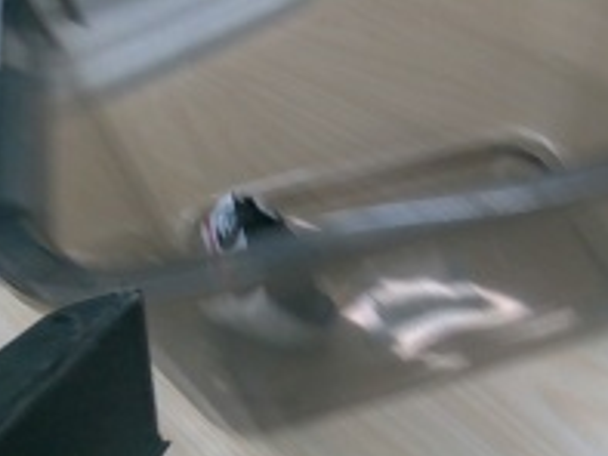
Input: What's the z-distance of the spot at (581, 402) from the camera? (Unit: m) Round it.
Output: Looks like 0.25 m.
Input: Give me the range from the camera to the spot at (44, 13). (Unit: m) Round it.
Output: About 0.24 m.
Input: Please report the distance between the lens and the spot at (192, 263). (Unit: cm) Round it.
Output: The depth is 15 cm.
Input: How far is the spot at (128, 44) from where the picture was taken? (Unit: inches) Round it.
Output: Somewhere near 11 in.
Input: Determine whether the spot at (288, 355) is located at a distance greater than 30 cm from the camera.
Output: nope
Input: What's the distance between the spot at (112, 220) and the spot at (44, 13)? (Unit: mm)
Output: approx 73 mm
